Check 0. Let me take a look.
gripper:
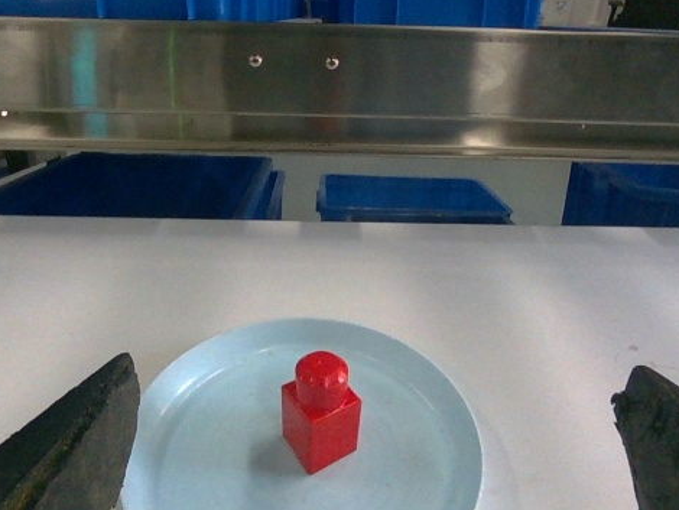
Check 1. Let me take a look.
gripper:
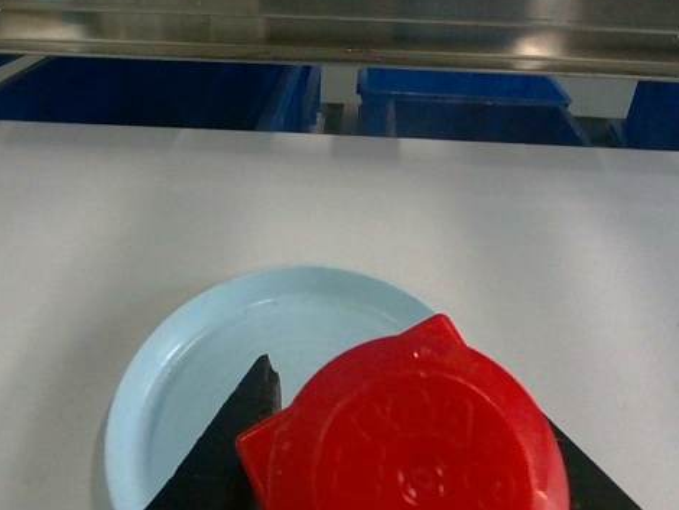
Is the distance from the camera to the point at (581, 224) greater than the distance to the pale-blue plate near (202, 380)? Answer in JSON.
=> {"estimate": true}
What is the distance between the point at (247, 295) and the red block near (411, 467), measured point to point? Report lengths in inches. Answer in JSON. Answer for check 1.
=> {"estimate_in": 10.9}
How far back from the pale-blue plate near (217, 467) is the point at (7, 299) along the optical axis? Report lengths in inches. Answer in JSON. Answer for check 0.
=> {"estimate_in": 4.7}
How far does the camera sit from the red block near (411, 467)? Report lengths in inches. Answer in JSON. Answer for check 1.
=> {"estimate_in": 2.5}
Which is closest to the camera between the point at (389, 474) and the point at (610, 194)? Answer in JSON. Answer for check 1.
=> {"estimate": "point at (389, 474)"}
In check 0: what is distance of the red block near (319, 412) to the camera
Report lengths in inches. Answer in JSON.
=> {"estimate_in": 11.1}
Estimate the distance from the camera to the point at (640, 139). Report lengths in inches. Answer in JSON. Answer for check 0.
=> {"estimate_in": 19.6}
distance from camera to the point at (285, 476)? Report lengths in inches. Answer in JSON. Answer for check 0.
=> {"estimate_in": 11.5}
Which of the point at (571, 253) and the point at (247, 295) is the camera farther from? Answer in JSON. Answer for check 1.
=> {"estimate": "point at (571, 253)"}
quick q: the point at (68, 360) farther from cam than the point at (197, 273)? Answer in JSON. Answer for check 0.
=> {"estimate": false}
